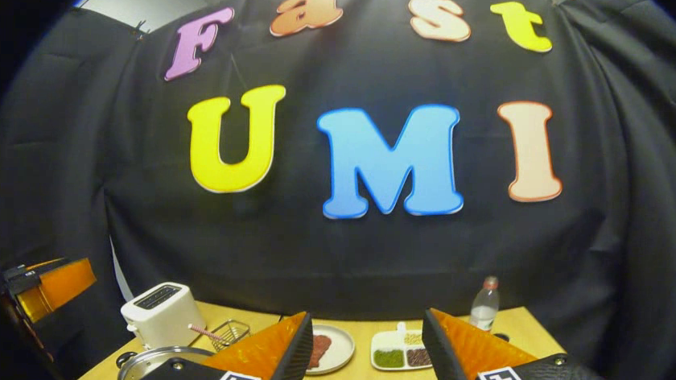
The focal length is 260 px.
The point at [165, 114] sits 658 mm from the camera.
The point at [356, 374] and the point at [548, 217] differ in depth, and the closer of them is the point at [356, 374].
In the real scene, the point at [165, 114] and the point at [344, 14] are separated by 641 mm, point to point.
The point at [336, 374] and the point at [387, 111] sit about 714 mm from each other.
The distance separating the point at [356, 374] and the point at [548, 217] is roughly 668 mm.
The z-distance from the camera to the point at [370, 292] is 637 mm.
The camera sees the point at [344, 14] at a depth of 604 mm.
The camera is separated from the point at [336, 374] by 431 mm.
